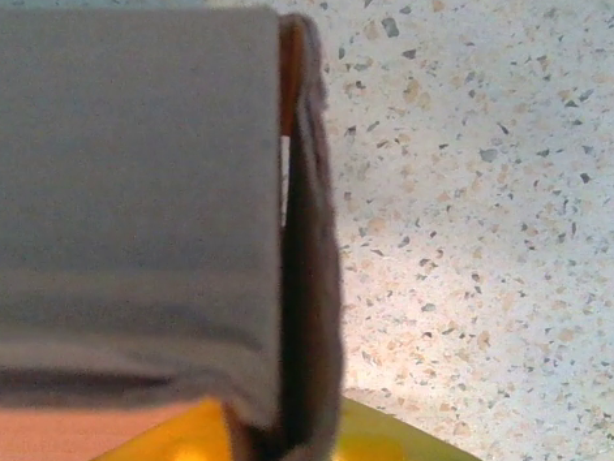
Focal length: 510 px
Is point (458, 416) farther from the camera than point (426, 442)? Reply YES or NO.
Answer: YES.
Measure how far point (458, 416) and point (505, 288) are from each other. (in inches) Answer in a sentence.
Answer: The distance of point (458, 416) from point (505, 288) is about 1.6 inches.
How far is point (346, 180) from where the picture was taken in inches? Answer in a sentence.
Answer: Point (346, 180) lies at roughly 5.1 inches from the camera.
